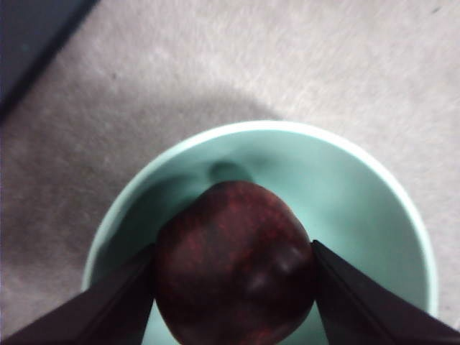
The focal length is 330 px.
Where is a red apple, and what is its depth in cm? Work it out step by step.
Location: (235, 274)
Opposite edges: (156, 263), (313, 263)
Size in pixels = 313 - 156 = 157 px
Actual size: about 5.1 cm
Distance = focal length * actual size / size in pixels = 330 * 5.1 / 157 = 10.7 cm
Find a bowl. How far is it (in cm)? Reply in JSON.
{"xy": [352, 206], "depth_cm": 13.9}
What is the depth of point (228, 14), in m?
0.172
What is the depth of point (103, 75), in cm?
16.2
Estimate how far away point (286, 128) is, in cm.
11.6
